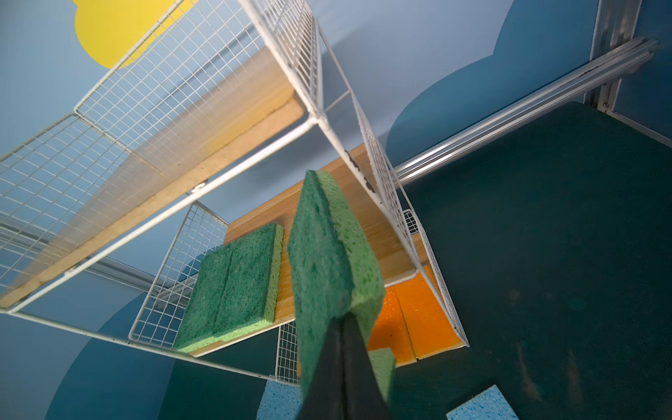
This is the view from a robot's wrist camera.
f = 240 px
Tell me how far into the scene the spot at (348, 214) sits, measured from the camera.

13.2cm.

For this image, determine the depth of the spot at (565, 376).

29.1cm.

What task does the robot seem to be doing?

Placing or picking sponges on a rack

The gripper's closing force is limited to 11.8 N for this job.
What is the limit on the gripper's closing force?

The closing force is limited to 11.8 N.

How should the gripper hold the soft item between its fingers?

Grip gently but firmly, without crushing it

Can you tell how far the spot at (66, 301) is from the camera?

56.9cm.

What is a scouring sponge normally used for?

It is normally used for scrubbing and washing dishes or surfaces.

